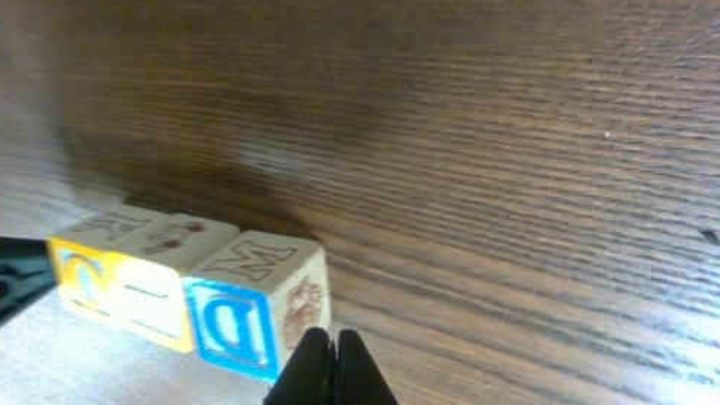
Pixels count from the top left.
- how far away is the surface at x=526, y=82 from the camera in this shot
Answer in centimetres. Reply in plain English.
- Looking through the camera, the surface at x=526, y=82 is about 10.6cm away.
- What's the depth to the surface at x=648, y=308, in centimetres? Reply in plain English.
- The surface at x=648, y=308 appears at a camera distance of 11.4cm.
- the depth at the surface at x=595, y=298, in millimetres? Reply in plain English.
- Relative to the camera, the surface at x=595, y=298 sits at a depth of 118mm.
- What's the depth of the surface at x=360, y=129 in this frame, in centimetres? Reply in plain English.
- The surface at x=360, y=129 sits 12.7cm from the camera.
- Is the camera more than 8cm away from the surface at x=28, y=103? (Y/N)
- Y
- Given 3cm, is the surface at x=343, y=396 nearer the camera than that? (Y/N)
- N
